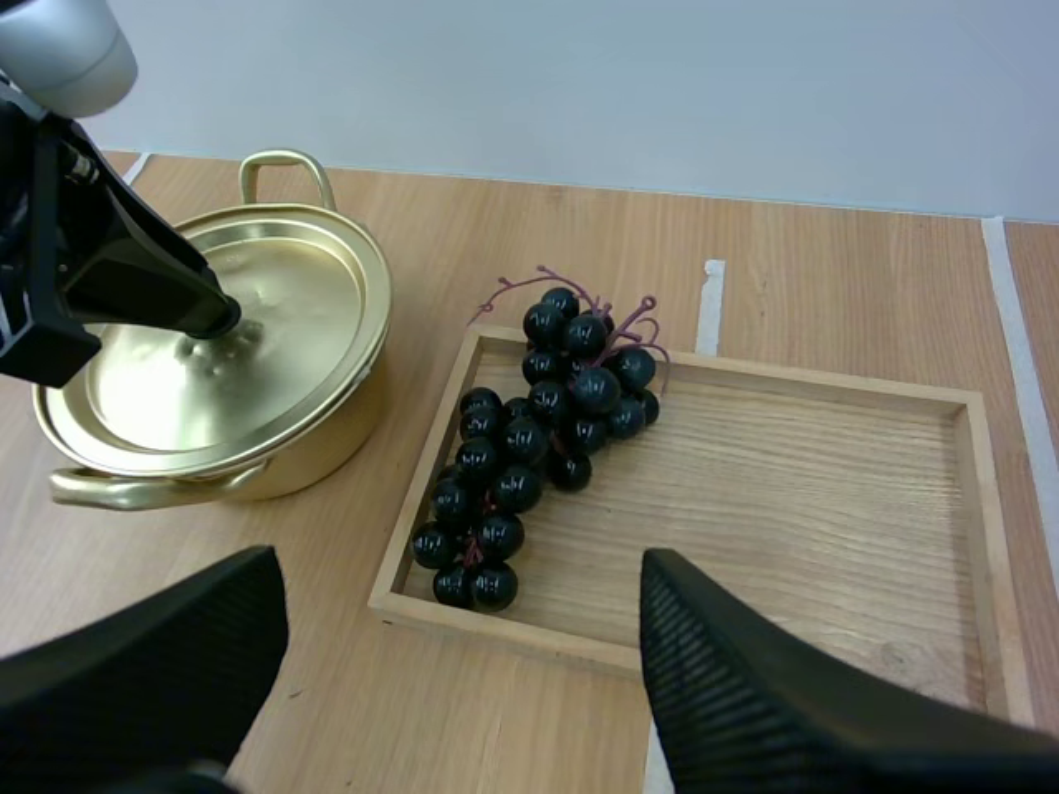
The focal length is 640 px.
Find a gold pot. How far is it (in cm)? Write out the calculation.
Pixel: (174, 420)
Edge pixels: (97, 507), (370, 235)
Size in pixels = sqrt((370 - 97)^2 + (507 - 235)^2) = 385 px
Real size ≈ 17.1 cm
Distance from the camera = focal length * real size / size in pixels = 640 * 17.1 / 385 = 28.4 cm
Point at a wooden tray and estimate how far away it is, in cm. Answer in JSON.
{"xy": [833, 497], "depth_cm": 30.0}
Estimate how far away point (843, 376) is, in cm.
31.7
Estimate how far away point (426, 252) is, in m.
0.42
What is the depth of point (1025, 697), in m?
0.24
